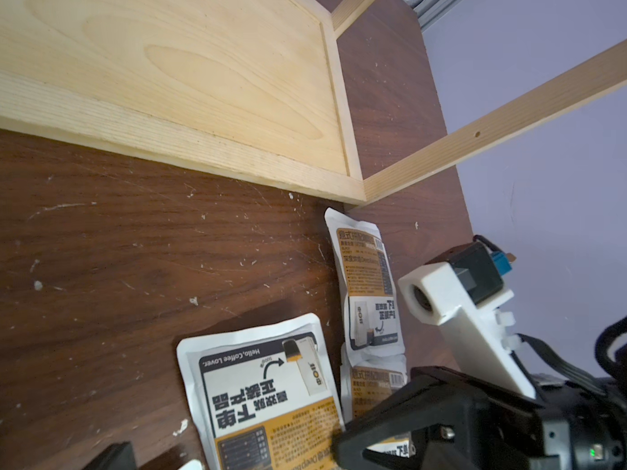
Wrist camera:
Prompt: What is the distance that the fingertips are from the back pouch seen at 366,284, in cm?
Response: 18.2 centimeters

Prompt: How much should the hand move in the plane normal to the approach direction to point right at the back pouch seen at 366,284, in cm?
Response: right 8.0 centimeters, then down 3.7 centimeters

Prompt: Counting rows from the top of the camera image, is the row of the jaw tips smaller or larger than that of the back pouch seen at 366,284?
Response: larger

